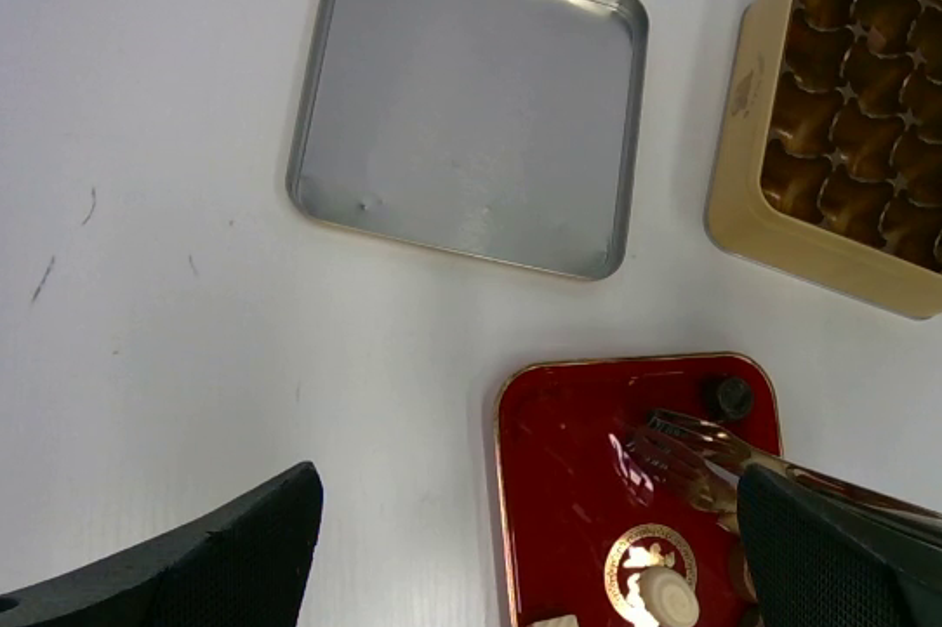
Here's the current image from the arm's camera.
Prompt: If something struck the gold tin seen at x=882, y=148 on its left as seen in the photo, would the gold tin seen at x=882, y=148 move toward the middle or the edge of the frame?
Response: the edge

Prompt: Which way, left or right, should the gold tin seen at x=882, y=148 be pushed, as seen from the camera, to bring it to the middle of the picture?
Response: left

